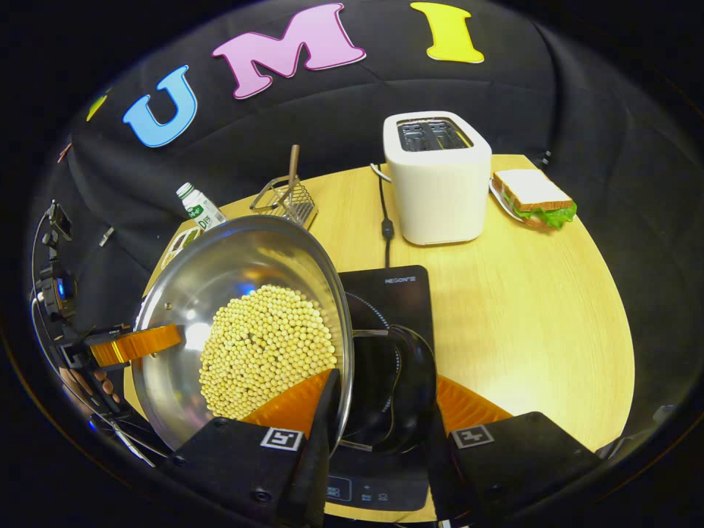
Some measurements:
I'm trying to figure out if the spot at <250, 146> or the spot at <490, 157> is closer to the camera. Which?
spot at <490, 157>
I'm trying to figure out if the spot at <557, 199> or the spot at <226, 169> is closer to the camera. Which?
spot at <557, 199>
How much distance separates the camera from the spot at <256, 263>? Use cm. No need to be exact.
24
